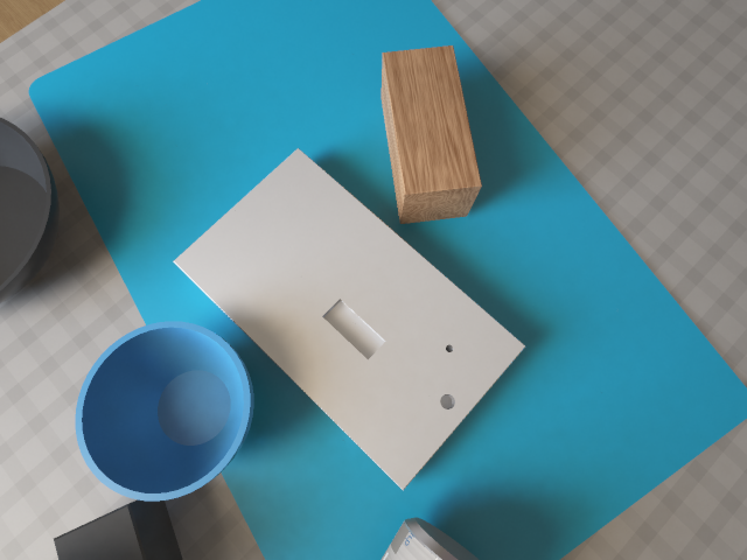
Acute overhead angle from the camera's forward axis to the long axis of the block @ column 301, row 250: 48 deg
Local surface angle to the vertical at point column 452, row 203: 0 deg
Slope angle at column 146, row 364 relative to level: 61 deg
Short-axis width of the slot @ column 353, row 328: 1.6 cm
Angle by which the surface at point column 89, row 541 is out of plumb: 90 deg
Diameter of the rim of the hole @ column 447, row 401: 0.9 cm
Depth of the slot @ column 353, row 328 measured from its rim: 0.6 cm
